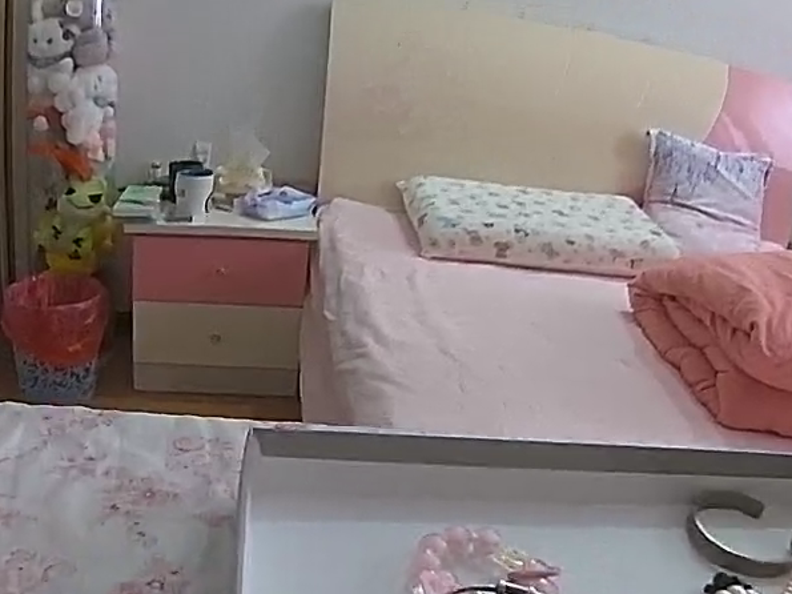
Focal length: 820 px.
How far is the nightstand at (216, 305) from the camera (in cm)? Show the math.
Physical size ≈ 46.4 cm
Edges: (214, 394), (220, 213)
Apparent size = sqrt((220 - 214)^2 + (394 - 213)^2) = 181 px
Depth = focal length * physical size / apparent size = 820 * 46.4 / 181 = 210.2 cm
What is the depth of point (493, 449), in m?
0.391
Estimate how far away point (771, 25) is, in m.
2.029
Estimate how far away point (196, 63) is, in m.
2.056
